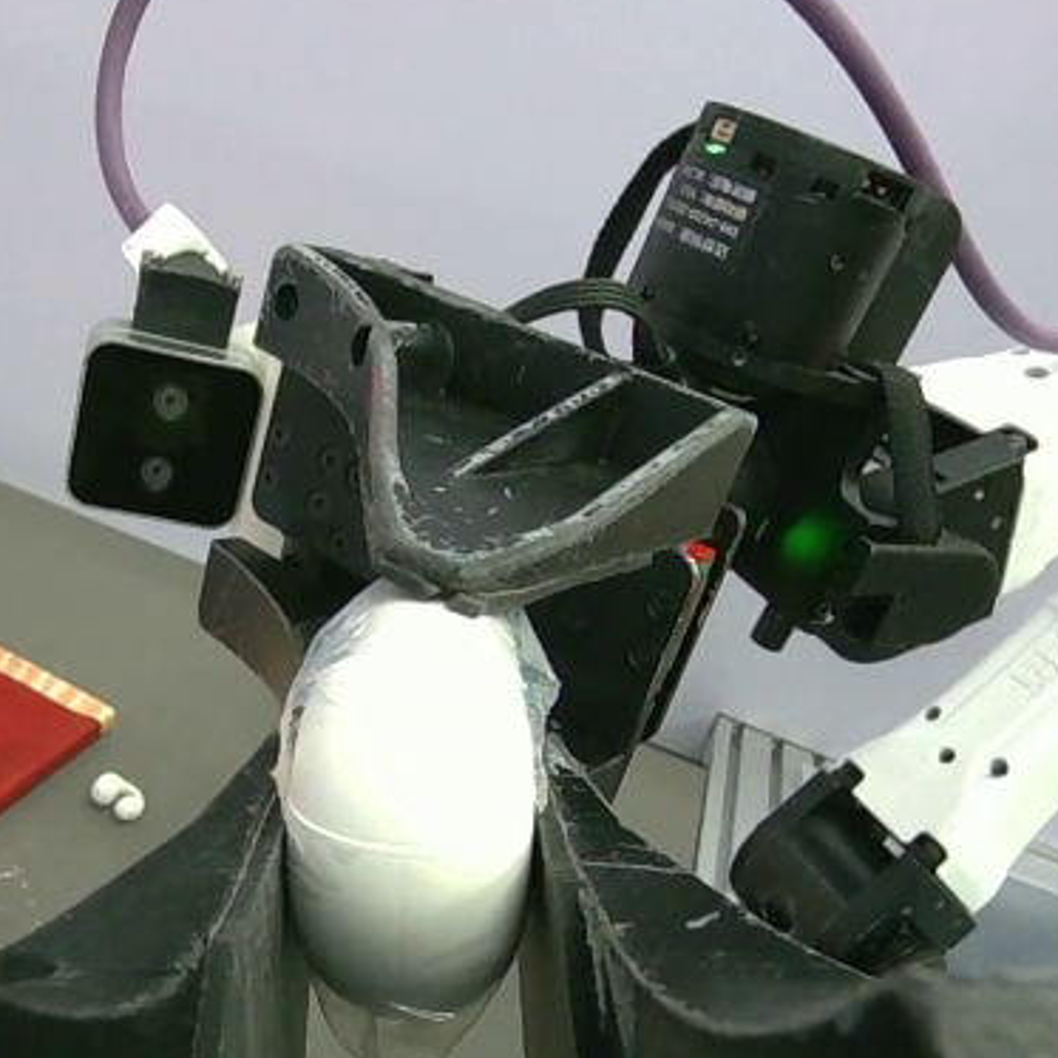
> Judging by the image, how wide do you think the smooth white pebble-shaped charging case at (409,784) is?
About 2.6 centimetres.
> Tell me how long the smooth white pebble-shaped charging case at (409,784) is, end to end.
I'd put the smooth white pebble-shaped charging case at (409,784) at 4.3 centimetres.
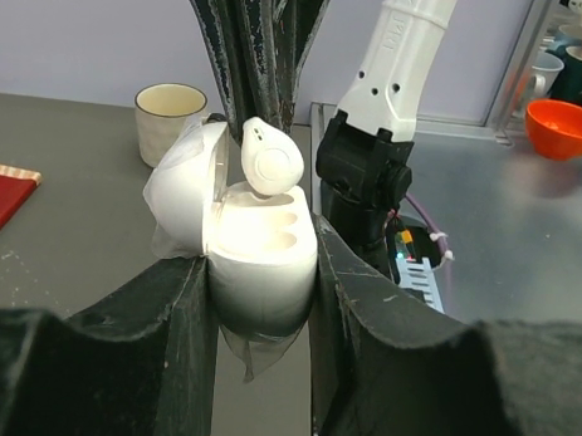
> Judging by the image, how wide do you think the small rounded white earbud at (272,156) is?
About 1.6 centimetres.
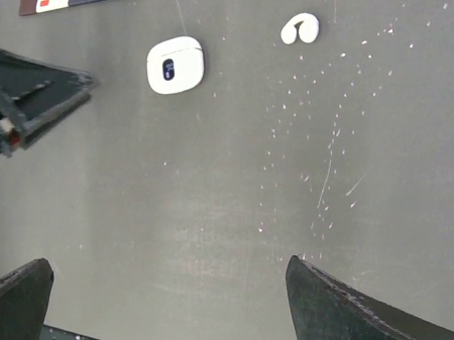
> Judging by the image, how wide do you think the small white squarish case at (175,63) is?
About 5.2 centimetres.
